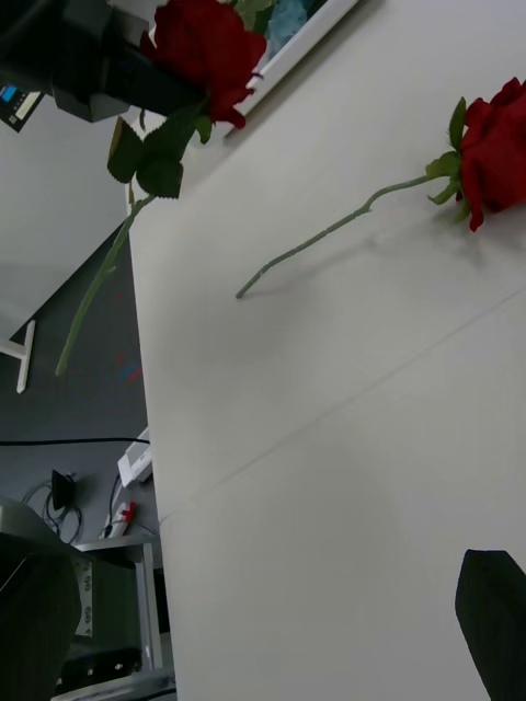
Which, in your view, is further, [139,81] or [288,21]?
[288,21]

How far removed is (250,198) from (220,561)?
1.310ft

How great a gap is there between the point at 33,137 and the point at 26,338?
1.345 m

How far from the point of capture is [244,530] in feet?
1.119

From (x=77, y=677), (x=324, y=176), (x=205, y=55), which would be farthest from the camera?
(x=77, y=677)

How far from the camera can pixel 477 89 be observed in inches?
14.42

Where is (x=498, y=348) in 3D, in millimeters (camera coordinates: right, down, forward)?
(153, -2, 272)

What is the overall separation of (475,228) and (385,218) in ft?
0.298

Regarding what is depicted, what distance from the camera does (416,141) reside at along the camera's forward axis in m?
0.386

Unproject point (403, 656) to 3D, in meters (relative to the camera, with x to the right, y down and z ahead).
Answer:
(0.083, 0.172, 0.240)

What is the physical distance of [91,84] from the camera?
258 millimetres

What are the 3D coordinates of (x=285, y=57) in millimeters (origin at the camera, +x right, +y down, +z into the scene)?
(35, -372, 537)

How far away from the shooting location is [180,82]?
0.266m

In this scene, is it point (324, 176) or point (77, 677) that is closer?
point (324, 176)

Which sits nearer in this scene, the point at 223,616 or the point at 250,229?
the point at 223,616

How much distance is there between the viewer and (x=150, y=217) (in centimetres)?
69.4

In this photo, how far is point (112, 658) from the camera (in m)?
0.544

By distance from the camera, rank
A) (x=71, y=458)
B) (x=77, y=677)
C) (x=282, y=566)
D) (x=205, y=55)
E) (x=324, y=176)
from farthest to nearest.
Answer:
(x=71, y=458), (x=77, y=677), (x=324, y=176), (x=282, y=566), (x=205, y=55)

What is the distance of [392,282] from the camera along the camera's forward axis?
344mm

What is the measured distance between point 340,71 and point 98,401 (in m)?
1.889

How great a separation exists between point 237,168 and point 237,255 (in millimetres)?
158

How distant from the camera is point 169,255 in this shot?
1.971ft

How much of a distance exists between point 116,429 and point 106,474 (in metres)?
0.195
